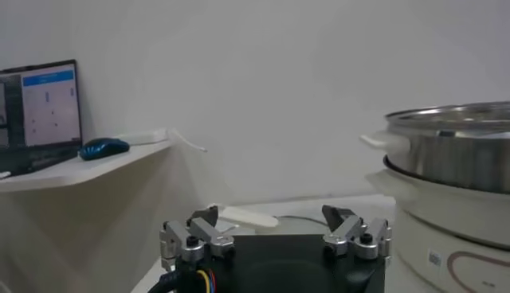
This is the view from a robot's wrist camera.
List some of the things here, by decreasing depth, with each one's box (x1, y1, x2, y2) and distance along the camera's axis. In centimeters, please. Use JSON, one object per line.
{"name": "black laptop", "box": [0, 61, 82, 175], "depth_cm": 69.1}
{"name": "white power strip", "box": [116, 128, 169, 146], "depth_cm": 65.3}
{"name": "blue computer mouse", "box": [79, 138, 130, 161], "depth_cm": 50.0}
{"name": "white plastic handle", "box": [366, 170, 418, 202], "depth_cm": 36.3}
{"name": "white plastic handle", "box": [359, 131, 410, 154], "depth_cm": 35.1}
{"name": "white electric steamer pot", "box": [360, 102, 510, 249], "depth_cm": 29.0}

